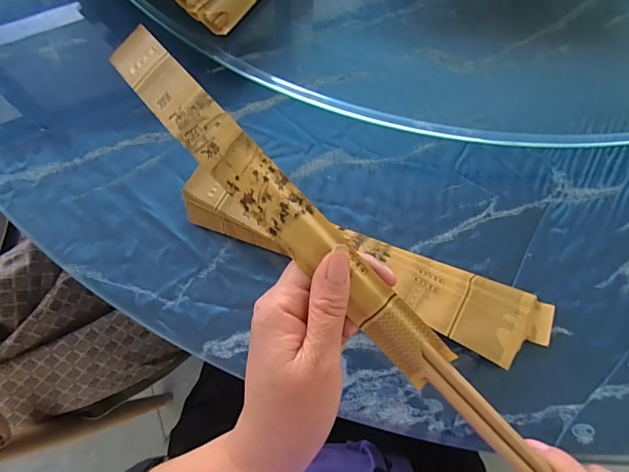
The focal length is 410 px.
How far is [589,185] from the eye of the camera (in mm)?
348

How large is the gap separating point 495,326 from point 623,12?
33.7 centimetres

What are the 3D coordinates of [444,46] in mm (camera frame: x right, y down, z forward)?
(116, -168, 369)

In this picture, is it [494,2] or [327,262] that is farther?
[494,2]

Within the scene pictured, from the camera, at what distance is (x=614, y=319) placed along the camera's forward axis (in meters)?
0.315

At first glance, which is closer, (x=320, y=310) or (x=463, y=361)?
(x=320, y=310)

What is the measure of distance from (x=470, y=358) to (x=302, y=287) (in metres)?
0.158

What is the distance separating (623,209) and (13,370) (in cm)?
63.5

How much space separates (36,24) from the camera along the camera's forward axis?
37.5cm

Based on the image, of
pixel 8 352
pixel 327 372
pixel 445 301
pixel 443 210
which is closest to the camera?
pixel 327 372

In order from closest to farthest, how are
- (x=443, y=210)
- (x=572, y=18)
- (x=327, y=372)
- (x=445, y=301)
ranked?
(x=327, y=372), (x=445, y=301), (x=443, y=210), (x=572, y=18)

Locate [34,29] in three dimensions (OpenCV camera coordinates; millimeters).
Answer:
(-263, -194, 373)

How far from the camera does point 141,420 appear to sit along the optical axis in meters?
0.975

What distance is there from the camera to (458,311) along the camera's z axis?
0.296m

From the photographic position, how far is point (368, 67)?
1.204ft

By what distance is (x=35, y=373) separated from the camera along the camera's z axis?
48.2 centimetres

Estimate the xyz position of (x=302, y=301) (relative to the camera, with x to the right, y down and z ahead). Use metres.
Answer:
(-0.006, 0.034, 0.217)

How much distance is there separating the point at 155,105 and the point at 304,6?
192 mm

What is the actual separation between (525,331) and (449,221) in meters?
0.096

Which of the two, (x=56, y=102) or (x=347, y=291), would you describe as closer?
(x=347, y=291)

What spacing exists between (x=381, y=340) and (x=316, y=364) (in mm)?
39

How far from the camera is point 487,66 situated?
37.9 centimetres

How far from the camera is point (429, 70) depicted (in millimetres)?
378
